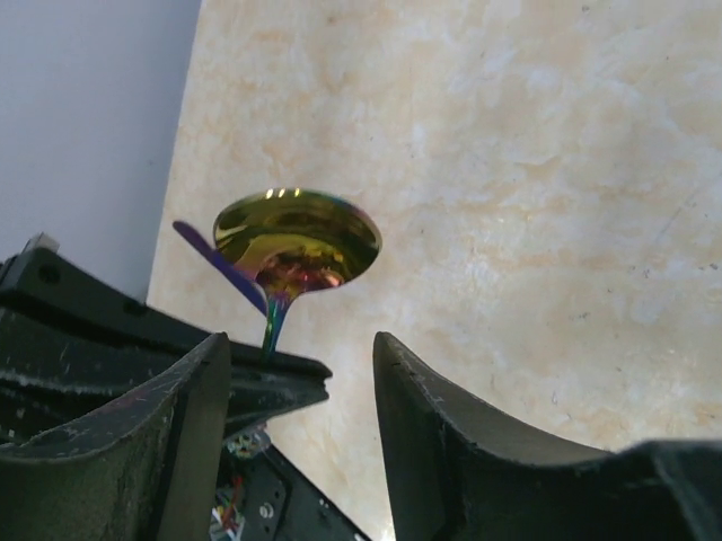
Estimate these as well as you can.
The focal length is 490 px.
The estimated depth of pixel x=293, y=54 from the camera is 456 millimeters.
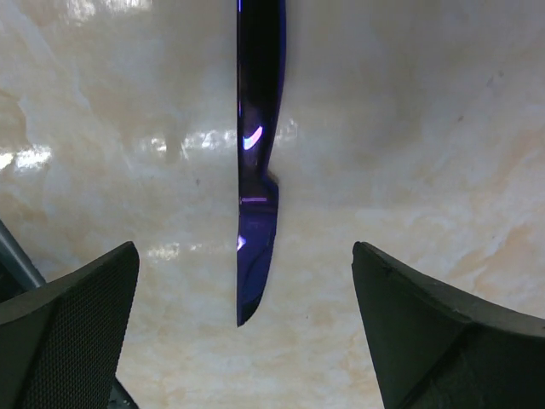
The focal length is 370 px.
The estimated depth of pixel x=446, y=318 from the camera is 81 millimeters.
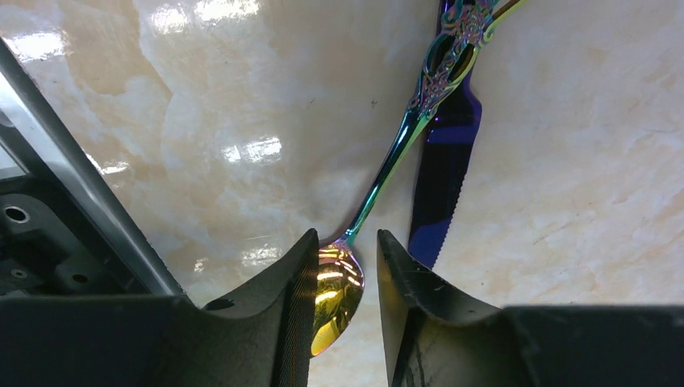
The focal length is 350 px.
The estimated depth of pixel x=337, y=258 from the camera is 168 millimeters.
